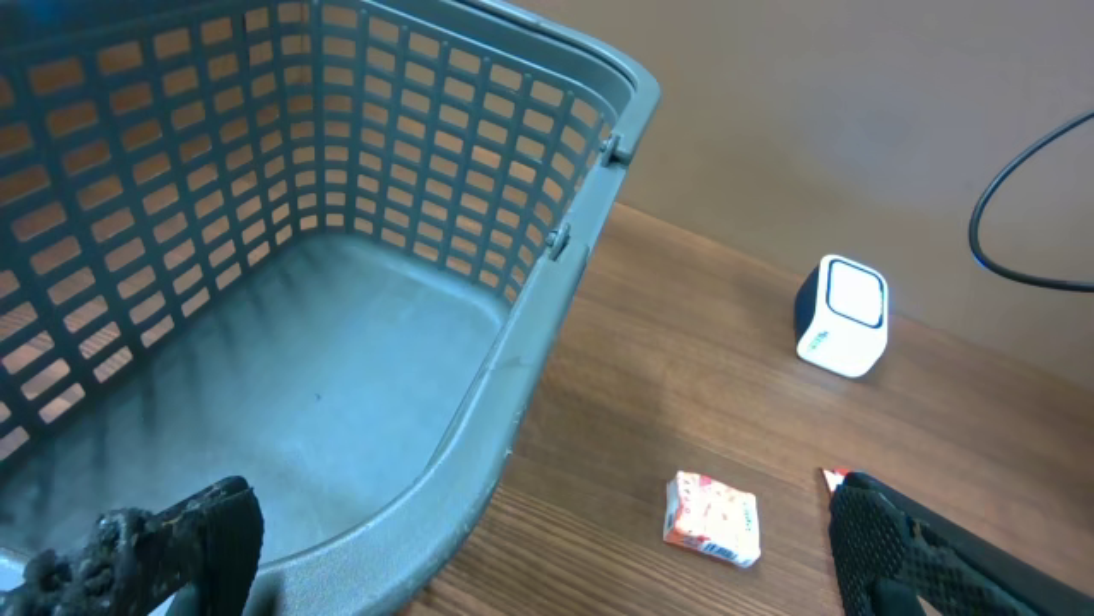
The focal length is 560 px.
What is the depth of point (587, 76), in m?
0.40
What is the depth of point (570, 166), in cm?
44.3
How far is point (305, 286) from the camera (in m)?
0.50
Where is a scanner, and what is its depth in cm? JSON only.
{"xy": [841, 317], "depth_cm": 62.9}
